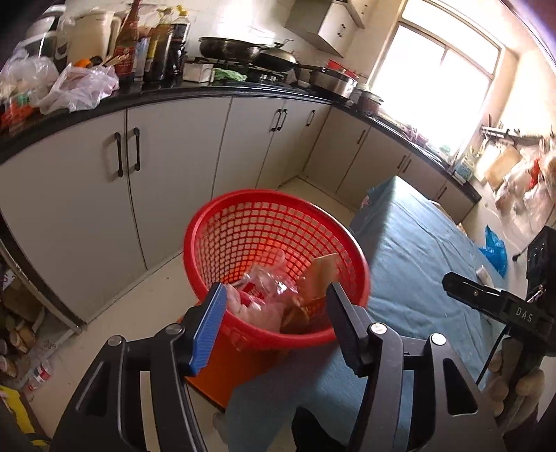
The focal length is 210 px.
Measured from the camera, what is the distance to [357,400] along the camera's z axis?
5.07 inches

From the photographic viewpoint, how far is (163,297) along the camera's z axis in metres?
0.819

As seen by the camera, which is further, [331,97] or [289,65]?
[331,97]

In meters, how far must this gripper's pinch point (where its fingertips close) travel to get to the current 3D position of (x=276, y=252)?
0.191

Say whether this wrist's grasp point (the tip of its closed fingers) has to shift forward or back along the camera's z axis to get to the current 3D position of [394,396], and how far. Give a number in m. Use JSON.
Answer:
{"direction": "back", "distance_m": 0.092}

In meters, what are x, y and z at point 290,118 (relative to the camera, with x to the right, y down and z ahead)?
(0.081, -0.645, 1.108)

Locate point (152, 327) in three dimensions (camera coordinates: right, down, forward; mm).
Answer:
(-513, 397, 710)

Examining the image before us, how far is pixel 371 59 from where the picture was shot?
1.457 metres

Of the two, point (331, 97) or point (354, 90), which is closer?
point (331, 97)

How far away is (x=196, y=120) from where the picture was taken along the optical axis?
58.9cm

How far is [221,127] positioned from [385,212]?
633 mm

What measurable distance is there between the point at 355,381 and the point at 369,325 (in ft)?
0.406

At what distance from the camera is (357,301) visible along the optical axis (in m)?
0.204

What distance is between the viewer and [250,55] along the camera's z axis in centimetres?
72.3

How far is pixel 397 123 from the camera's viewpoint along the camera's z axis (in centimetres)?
168.5

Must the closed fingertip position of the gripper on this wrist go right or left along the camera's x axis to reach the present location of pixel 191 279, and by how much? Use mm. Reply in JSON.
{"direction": "left", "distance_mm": 71}

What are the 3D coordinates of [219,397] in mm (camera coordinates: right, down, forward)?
(-82, 238, 229)

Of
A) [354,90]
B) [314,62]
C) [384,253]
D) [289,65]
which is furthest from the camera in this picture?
[314,62]

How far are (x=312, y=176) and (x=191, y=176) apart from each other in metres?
1.359

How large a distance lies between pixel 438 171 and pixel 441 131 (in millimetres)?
710

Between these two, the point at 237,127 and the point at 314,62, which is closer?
the point at 237,127

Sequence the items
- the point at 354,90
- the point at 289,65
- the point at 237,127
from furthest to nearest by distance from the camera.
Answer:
the point at 354,90
the point at 289,65
the point at 237,127

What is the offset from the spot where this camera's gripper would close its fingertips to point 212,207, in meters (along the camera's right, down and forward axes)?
(-0.073, -0.061, 0.105)

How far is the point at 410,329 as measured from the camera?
0.199m

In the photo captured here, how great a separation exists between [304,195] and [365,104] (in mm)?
1053

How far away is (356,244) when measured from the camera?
0.270 meters

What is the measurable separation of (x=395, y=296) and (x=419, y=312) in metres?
0.051
